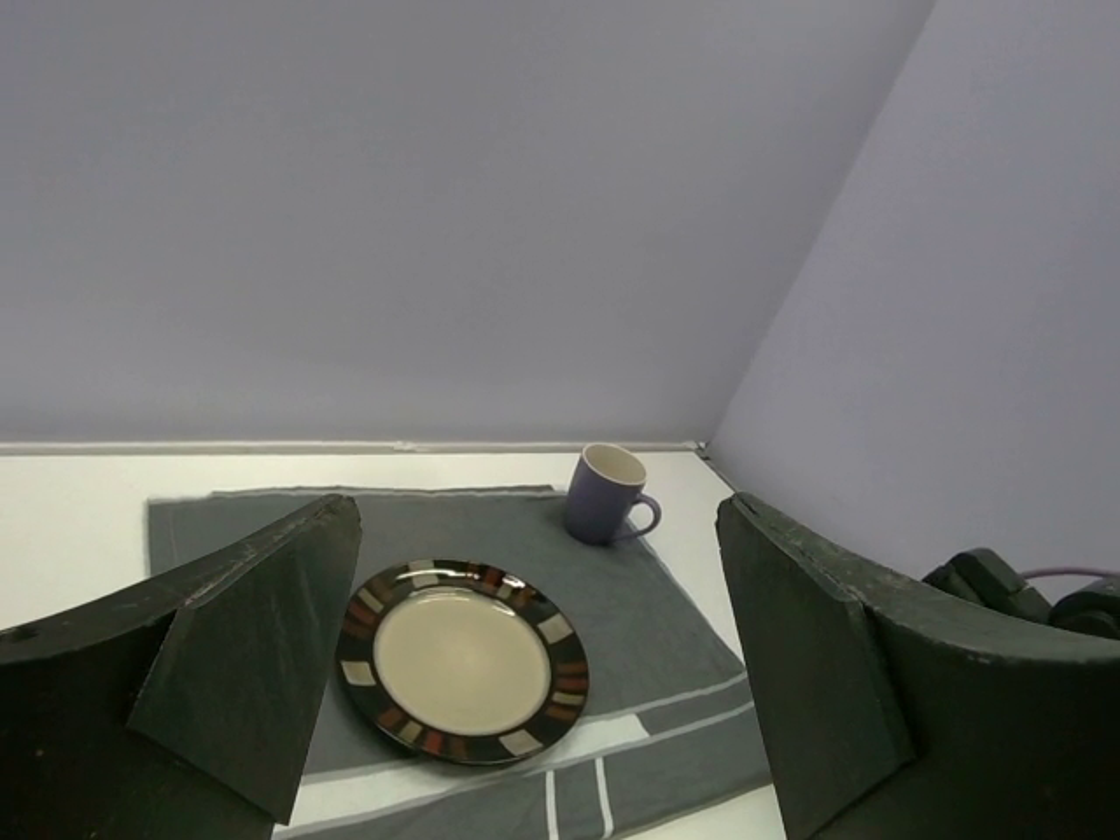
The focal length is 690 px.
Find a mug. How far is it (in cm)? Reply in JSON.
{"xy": [608, 480], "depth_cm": 77.4}
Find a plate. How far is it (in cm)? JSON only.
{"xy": [457, 657], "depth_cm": 60.3}
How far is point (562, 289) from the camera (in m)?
0.87
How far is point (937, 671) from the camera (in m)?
0.06
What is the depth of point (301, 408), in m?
0.79
